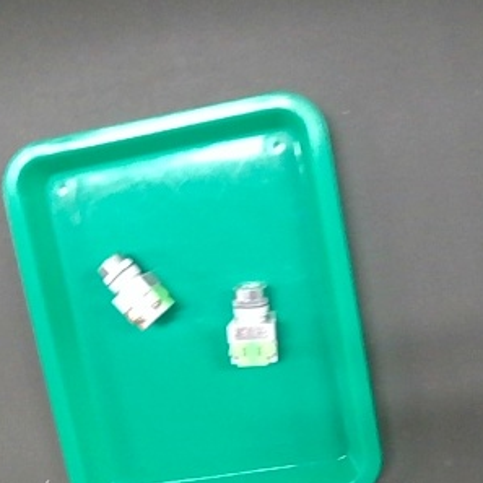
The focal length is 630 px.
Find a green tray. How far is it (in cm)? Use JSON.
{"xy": [218, 195], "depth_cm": 52.1}
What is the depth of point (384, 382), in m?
0.53
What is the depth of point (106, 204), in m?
0.53
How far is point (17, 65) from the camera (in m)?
0.52
